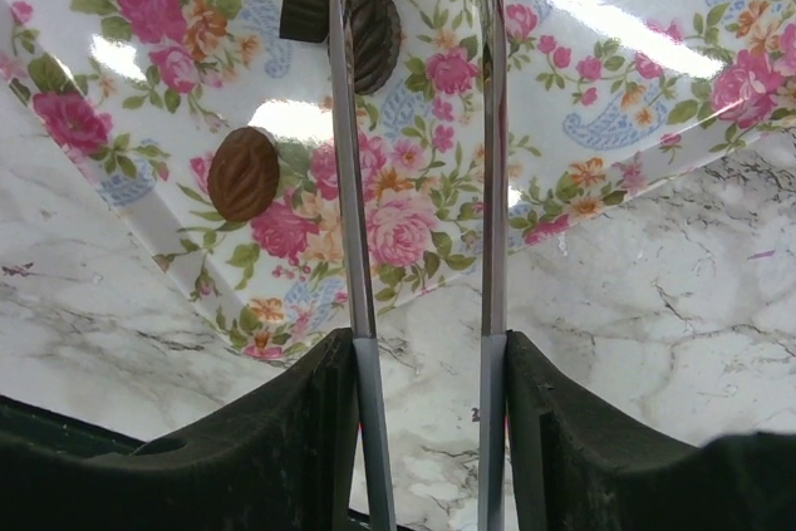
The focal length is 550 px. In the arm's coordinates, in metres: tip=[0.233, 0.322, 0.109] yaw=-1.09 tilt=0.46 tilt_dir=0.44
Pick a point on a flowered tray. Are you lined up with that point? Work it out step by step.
Flowered tray: pixel (676, 62)
Where the gripper would land: (435, 232)
Offset right in the image ≈ 0.092 m
Offset up in the image ≈ 0.067 m
Image right, in the arm's axes = (cos(yaw), sin(yaw)) = (cos(-1.09), sin(-1.09)) = (0.462, -0.887)
Image up, in the arm's axes = (-sin(yaw), cos(yaw)) = (0.887, 0.462)
Move = offset right * image right + offset up * image up = 0.092 * (0.462, -0.887) + 0.067 * (0.887, 0.462) = (0.102, -0.051) m
New position = tip + move = (0.233, 0.322) + (0.102, -0.051) = (0.335, 0.271) m
Length of the move = sqrt(0.102^2 + (-0.051)^2) = 0.114 m
Lined up (within 0.02 m)? 0.114 >= 0.02, so no
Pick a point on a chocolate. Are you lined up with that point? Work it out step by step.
Chocolate: pixel (242, 175)
Where the gripper would land: (435, 232)
Offset right in the image ≈ -0.071 m
Offset up in the image ≈ 0.031 m
Image right, in the arm's axes = (cos(yaw), sin(yaw)) = (cos(-1.09), sin(-1.09)) = (0.462, -0.887)
Image up, in the arm's axes = (-sin(yaw), cos(yaw)) = (0.887, 0.462)
Move = offset right * image right + offset up * image up = -0.071 * (0.462, -0.887) + 0.031 * (0.887, 0.462) = (-0.005, 0.077) m
New position = tip + move = (0.233, 0.322) + (-0.005, 0.077) = (0.228, 0.399) m
Length of the move = sqrt((-0.005)^2 + 0.077^2) = 0.077 m
Lined up (within 0.02 m)? 0.077 >= 0.02, so no
